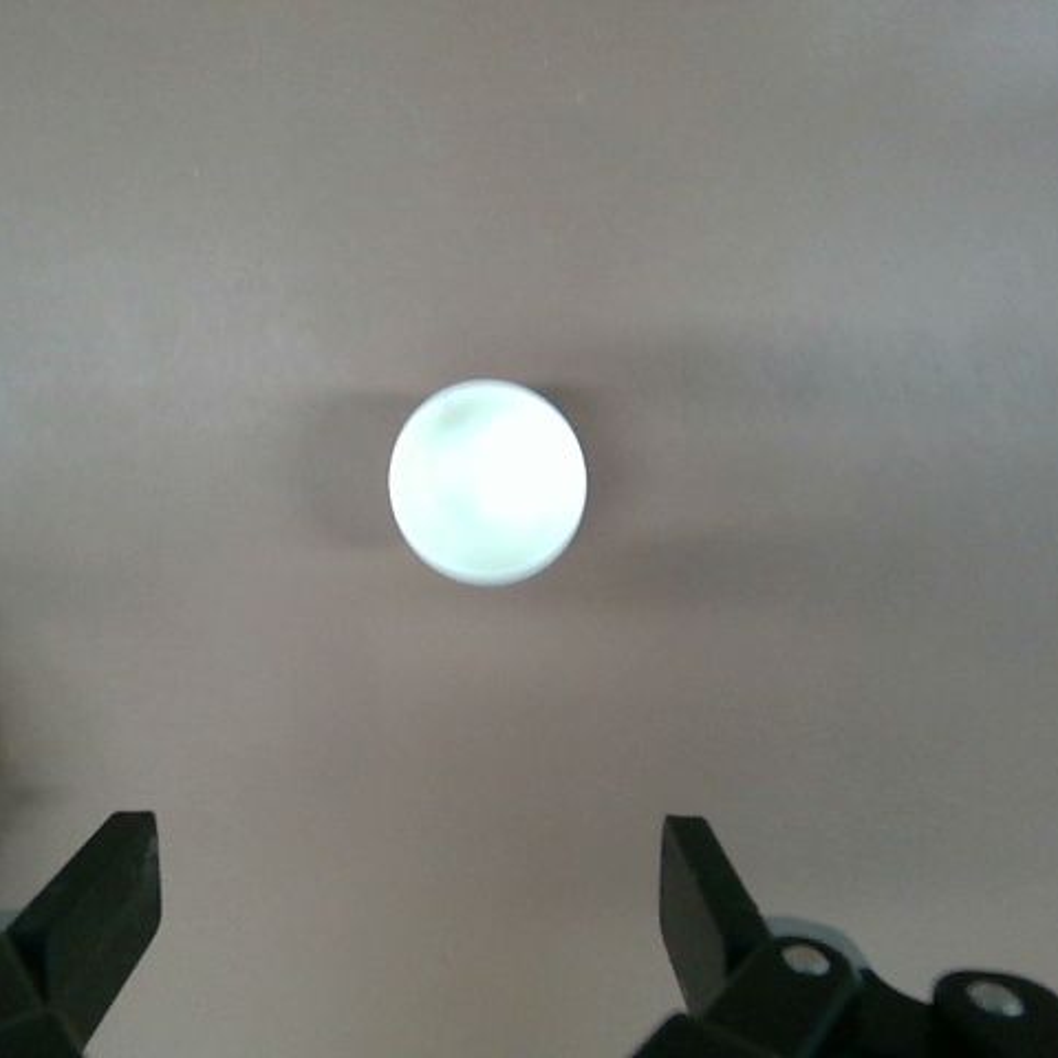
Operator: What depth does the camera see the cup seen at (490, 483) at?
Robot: Approximately 34.6 cm.
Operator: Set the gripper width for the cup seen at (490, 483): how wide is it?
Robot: Approximately 7.8 cm.
